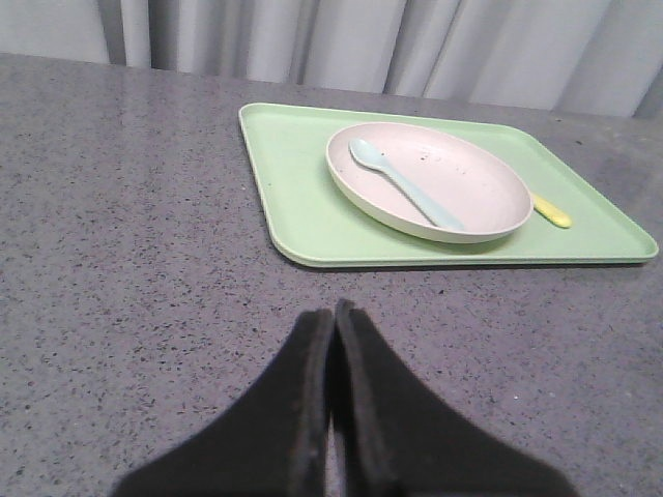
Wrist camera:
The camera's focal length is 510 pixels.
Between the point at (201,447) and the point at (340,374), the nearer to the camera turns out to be the point at (201,447).
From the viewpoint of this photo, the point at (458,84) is seventy-four centimetres away.
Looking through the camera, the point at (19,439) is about twenty-four centimetres away.
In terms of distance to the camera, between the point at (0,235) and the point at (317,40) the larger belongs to the point at (317,40).
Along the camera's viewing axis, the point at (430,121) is sixty-four centimetres out.
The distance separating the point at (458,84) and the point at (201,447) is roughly seventy-four centimetres.
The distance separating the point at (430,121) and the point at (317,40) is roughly eighteen centimetres.
